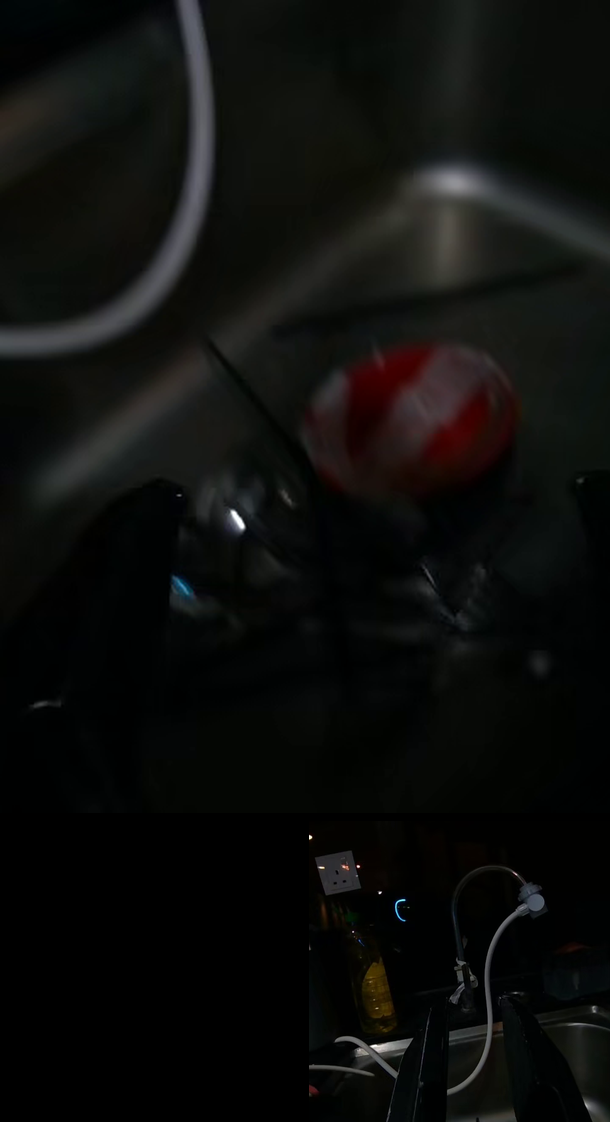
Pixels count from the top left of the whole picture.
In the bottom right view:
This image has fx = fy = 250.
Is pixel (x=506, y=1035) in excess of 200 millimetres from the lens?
No.
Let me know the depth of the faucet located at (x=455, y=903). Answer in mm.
486 millimetres.
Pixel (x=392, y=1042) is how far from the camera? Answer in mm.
491 millimetres.
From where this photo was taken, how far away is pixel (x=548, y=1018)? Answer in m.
0.497 metres.
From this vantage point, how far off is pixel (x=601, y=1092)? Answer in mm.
454 millimetres.
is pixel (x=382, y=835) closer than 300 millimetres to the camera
No.
